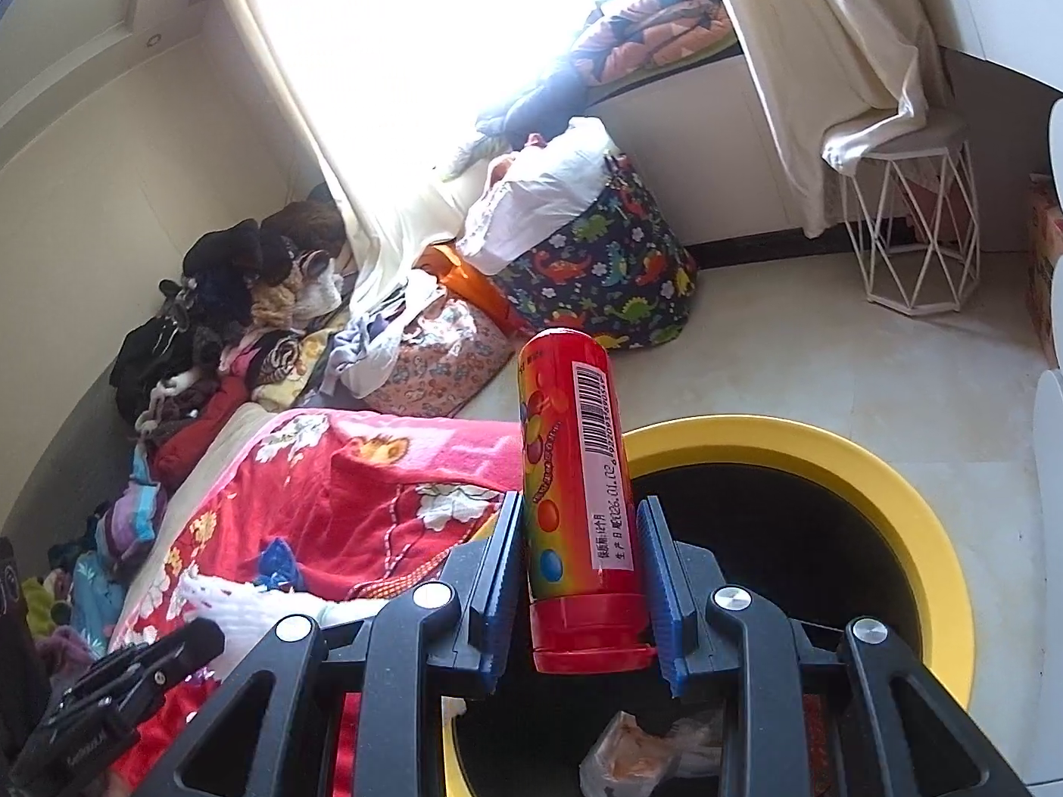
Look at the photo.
Direction check: does moving the bin located at (911, 503) to the tube located at (578, 496) mean going left or right in the image? left
Answer farther or closer: relative to the camera, which way must the tube located at (578, 496) move to reach the bin located at (911, 503)? farther
The tube located at (578, 496) narrower than 1 cm? no
